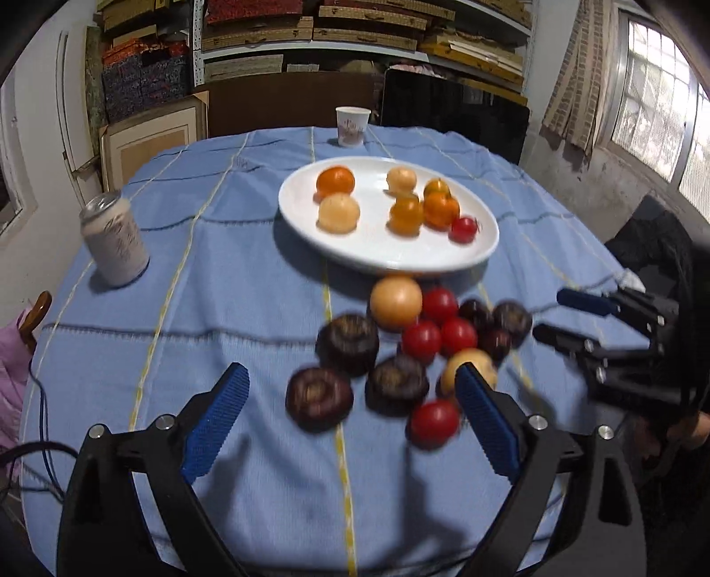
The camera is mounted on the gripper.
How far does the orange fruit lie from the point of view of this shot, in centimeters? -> 20.3 cm
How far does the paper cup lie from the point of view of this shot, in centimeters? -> 47.7 cm
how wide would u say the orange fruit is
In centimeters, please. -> 4.1 cm
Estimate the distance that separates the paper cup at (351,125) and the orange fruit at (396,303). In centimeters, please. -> 44.1 cm
